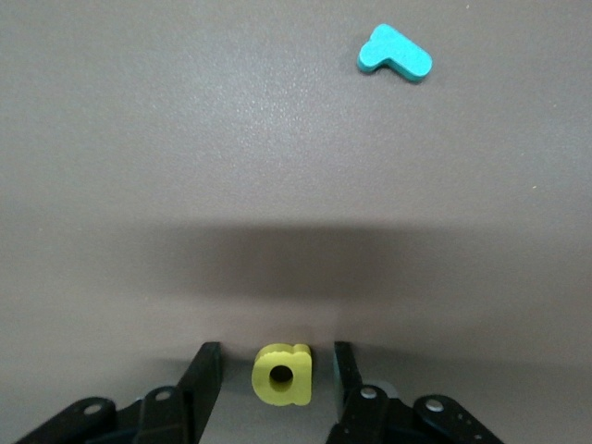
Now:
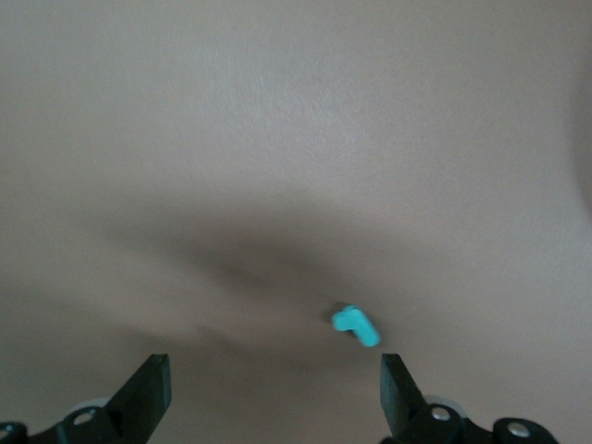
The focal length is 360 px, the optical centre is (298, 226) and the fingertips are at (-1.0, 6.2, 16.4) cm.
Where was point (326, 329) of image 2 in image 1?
[353, 85]
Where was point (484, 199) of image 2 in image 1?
out of view
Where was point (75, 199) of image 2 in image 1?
out of view
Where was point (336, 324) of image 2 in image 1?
[363, 61]
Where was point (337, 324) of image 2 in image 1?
[364, 60]
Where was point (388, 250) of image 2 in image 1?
out of view
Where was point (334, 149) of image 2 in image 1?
out of view
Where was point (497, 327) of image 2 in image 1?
out of view
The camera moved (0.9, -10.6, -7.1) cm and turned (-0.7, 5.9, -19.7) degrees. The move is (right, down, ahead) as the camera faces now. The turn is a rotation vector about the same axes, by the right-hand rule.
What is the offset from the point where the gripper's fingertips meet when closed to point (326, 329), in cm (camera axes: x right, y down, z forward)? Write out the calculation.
In image 1: (353, 85)
Lens distortion: small
With the camera's turn undone = (353, 85) rotated by (0.7, -5.9, 19.7) degrees = (361, 103)
Parallax in y = 103 - 329 = -226 px
Pixels from centre = 103 - 226 = -123 px
Depth = (focal length * move down - pixels from centre * move ahead) / parallax = (360 * (-10.6) - (-123) * (-7.1)) / (-226) = (-3816 - 873.3) / (-226) = -4689.3 / (-226) = 20.7 cm
Right of the camera = (x - centre x) * depth / focal length = (326 - 298) * 20.7 / 360 = 1.6 cm
Down from the camera = (y - centre y) * depth / focal length = (329 - 226) * 20.7 / 360 = 5.9 cm
From the fingertips = (right, down, depth) - fingertips = (1.6, 5.9, 20.7) - (-1.0, 6.2, 16.4) = (2.6, -0.3, 4.3) cm
Between the fingers? no
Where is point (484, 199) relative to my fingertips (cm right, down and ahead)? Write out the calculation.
In image 1: out of view, so can't triangulate
Depth by eye ~ 19.9 cm
Right of the camera = (x - centre x) * depth / focal length = (484 - 298) * 19.9 / 360 = 10.3 cm
Down from the camera = (y - centre y) * depth / focal length = (199 - 226) * 19.9 / 360 = -1.5 cm
From the fingertips = (right, down, depth) - fingertips = (10.3, -1.5, 19.9) - (-1.0, 6.2, 16.4) = (11.3, -7.7, 3.5) cm
Between the fingers? no
